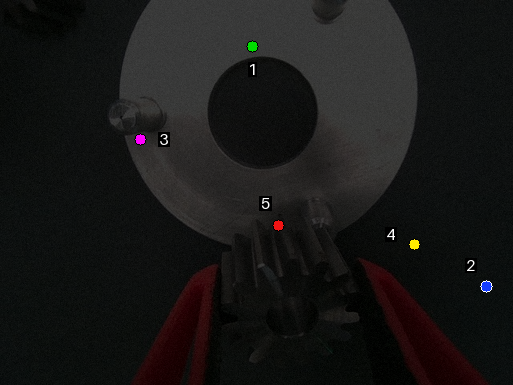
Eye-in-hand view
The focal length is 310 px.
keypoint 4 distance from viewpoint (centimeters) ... 16.1
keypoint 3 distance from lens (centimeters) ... 15.4
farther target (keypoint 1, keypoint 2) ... keypoint 2
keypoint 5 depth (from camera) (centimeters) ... 9.8
